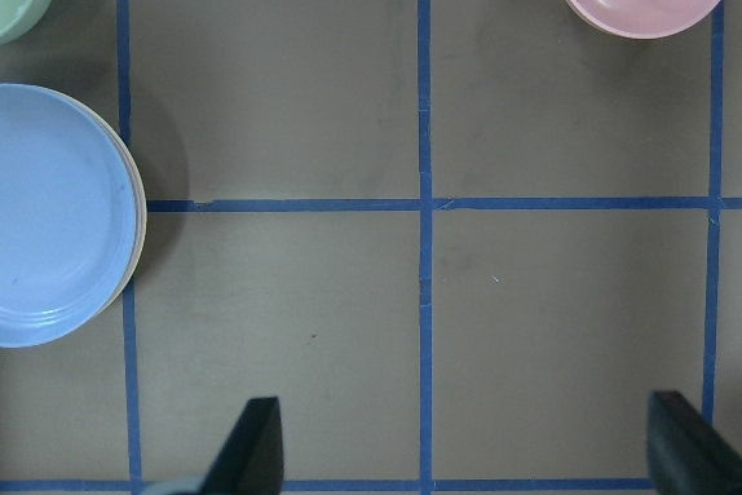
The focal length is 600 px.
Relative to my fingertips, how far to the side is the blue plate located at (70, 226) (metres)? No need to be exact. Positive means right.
-0.29
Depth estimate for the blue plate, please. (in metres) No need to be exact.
0.49
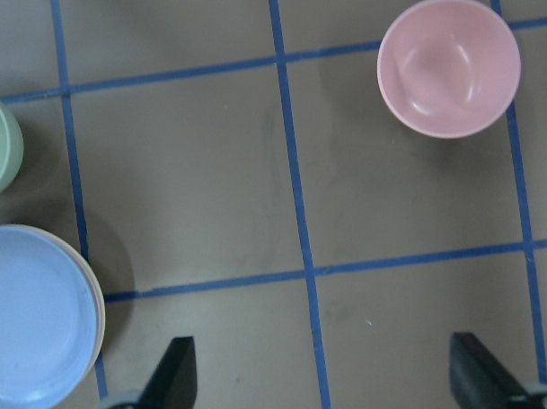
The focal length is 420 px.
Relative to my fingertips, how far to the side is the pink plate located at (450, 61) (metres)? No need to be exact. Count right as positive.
+0.16
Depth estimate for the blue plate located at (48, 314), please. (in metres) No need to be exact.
0.46
